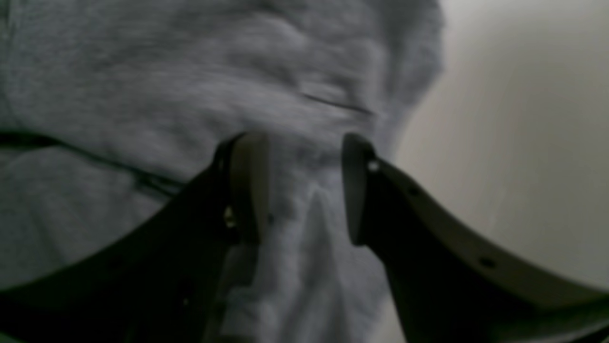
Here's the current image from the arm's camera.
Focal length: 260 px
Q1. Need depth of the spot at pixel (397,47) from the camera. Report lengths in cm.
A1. Maybe 16.6 cm.

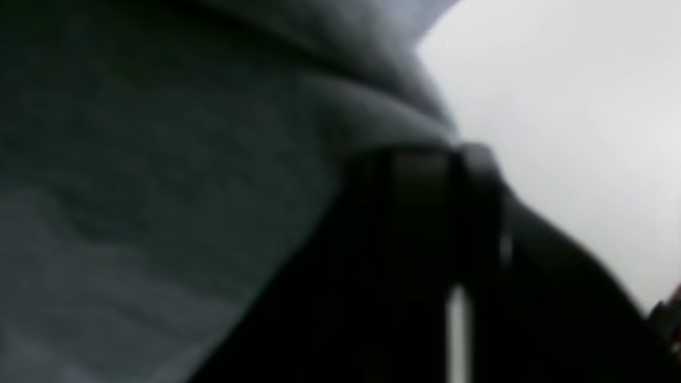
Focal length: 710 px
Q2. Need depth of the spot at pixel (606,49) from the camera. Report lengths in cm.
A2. Maybe 40.1 cm.

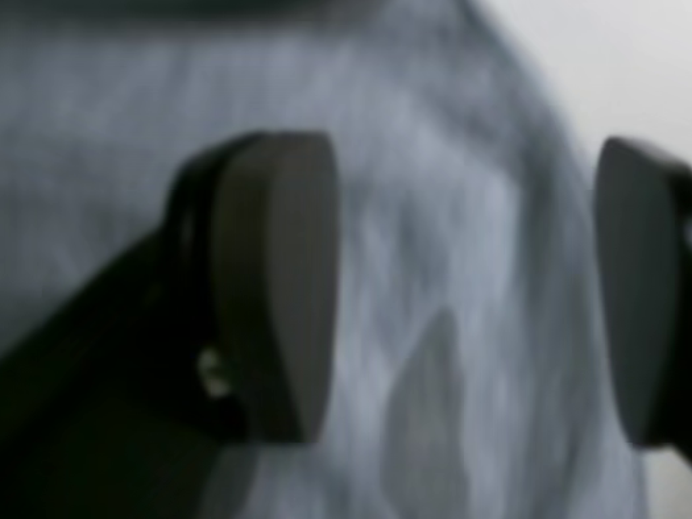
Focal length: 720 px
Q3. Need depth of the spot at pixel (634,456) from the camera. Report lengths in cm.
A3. Maybe 18.5 cm.

